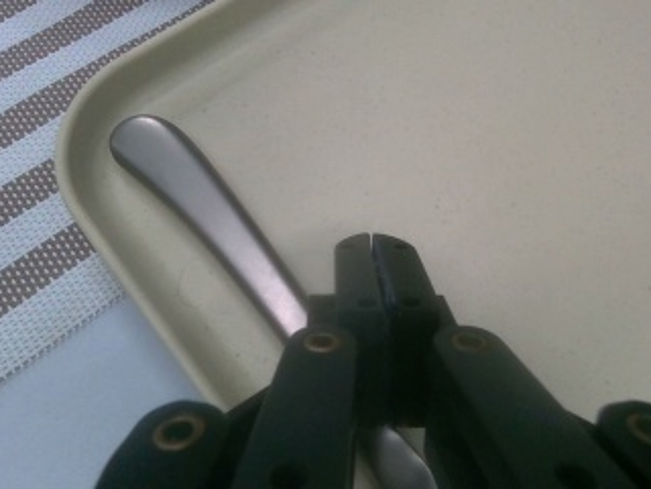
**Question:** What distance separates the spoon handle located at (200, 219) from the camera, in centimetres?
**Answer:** 11.9 cm

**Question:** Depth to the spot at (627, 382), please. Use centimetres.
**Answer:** 11.2 cm

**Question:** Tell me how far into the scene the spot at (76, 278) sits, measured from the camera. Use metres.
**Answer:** 0.117 m

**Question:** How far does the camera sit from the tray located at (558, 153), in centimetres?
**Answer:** 13.1 cm

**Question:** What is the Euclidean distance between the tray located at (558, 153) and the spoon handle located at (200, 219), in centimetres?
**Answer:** 10.6 cm

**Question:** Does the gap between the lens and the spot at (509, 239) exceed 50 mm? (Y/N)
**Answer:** Y

